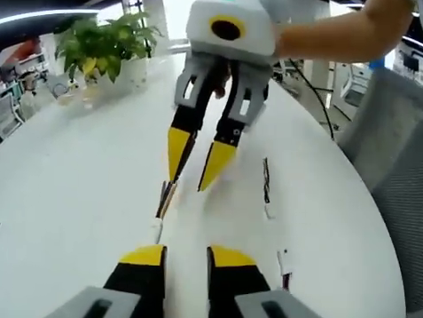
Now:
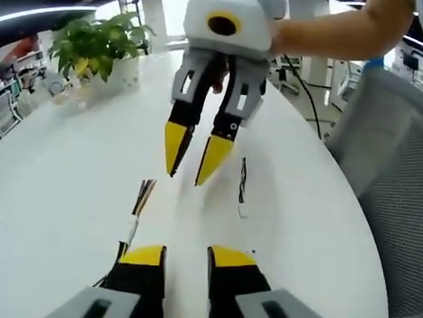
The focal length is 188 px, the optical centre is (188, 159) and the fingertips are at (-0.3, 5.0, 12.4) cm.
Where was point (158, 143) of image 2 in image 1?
[162, 148]
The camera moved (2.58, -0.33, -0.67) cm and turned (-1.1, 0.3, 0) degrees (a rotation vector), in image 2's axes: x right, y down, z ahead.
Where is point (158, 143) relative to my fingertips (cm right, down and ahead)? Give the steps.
In image 1: (162, 148)
Lens distortion: small
Without the rotation = (162, 148) rotated by (1.1, -0.3, 0) degrees = (161, 144)
Shift in x = 161 − 158 = 3 px, too small to triangulate
Estimated depth ≈ 31.7 cm
Right of the camera = (x − centre x) × depth ÷ focal length = (158 − 188) × 31.7 ÷ 188 = -5.1 cm
Down from the camera = (y − centre y) × depth ÷ focal length = (143 − 159) × 31.7 ÷ 188 = -2.7 cm
Offset = (right, down, depth) − fingertips = (-5.1, -2.7, 31.7) − (-0.3, 5.0, 12.4) = (-4.8, -7.7, 19.3) cm
Between the fingers? no
